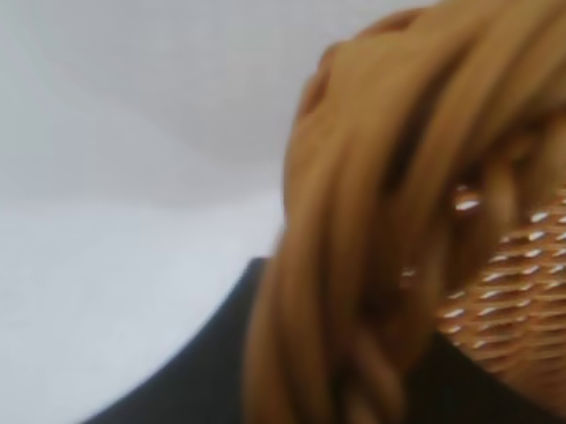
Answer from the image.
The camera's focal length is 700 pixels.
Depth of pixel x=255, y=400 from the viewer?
7.7 cm
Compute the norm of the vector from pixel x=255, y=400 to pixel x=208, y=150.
16.9 cm
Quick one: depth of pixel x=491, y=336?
18.9 cm
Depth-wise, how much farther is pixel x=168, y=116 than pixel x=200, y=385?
14.9 cm
